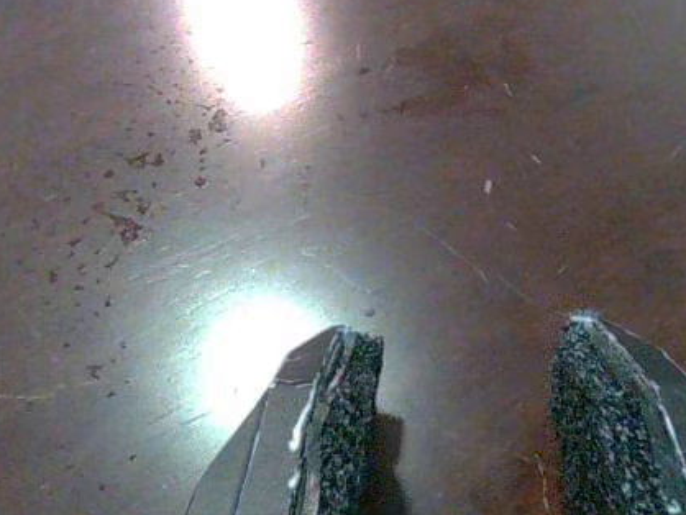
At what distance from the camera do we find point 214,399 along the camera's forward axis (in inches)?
4.92

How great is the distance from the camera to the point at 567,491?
101 millimetres

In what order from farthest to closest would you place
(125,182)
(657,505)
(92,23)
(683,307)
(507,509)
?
(92,23)
(125,182)
(683,307)
(507,509)
(657,505)

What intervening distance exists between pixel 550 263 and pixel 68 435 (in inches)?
3.94

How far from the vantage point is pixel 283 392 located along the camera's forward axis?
3.39 inches

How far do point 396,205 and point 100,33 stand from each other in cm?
10.5

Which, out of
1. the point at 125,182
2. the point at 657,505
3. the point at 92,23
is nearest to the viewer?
the point at 657,505

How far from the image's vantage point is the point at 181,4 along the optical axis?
20.3 cm

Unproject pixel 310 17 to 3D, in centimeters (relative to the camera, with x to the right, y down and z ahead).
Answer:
(-0.9, -7.0, 19.7)

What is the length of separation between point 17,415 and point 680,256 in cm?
13.6

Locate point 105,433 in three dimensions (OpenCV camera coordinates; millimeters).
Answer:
(-42, 31, 122)

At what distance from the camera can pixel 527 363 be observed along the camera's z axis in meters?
0.127

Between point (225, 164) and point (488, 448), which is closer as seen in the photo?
point (488, 448)

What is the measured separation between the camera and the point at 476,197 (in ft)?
0.501

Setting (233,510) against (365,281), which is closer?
(233,510)

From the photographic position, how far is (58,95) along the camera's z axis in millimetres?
179

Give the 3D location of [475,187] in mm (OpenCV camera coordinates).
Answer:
(31, -16, 154)

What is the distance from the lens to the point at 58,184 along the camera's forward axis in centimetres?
15.9

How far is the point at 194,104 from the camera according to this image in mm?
175

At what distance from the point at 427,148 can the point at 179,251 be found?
6.3cm

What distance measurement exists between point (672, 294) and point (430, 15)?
10.9 centimetres
